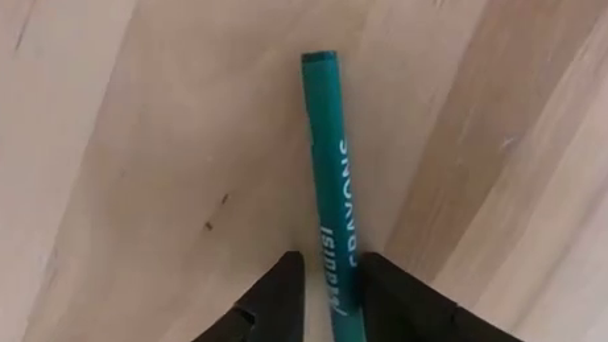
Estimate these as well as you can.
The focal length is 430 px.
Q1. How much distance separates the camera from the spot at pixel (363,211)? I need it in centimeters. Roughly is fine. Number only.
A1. 10

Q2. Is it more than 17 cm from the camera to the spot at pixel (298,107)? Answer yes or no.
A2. no

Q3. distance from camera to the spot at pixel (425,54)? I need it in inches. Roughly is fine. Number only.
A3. 4

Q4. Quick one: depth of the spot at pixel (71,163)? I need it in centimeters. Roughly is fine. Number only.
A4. 10

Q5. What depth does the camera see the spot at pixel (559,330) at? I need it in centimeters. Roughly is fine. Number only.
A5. 11

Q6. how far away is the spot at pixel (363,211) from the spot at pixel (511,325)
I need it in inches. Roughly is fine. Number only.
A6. 2

